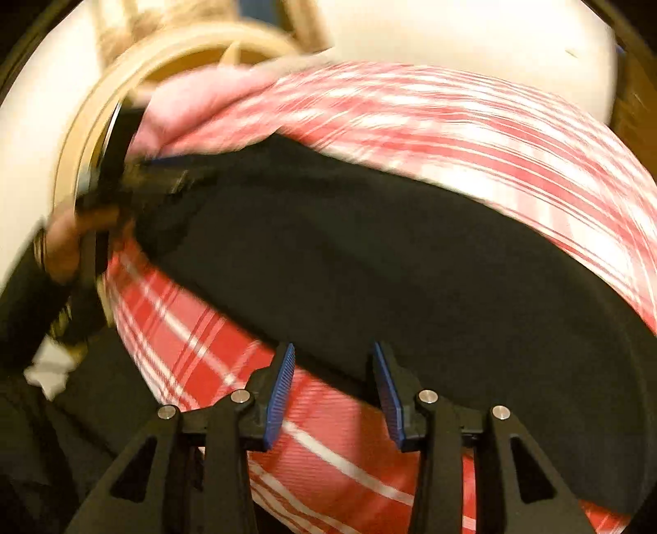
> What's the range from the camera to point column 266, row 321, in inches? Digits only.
6.3
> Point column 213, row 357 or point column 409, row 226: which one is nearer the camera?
point column 213, row 357
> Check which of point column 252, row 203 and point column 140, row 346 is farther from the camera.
point column 252, row 203
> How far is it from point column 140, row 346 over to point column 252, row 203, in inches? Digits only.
6.8
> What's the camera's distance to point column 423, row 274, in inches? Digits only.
5.9
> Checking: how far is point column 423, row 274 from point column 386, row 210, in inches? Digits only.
2.6
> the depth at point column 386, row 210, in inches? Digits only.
7.4
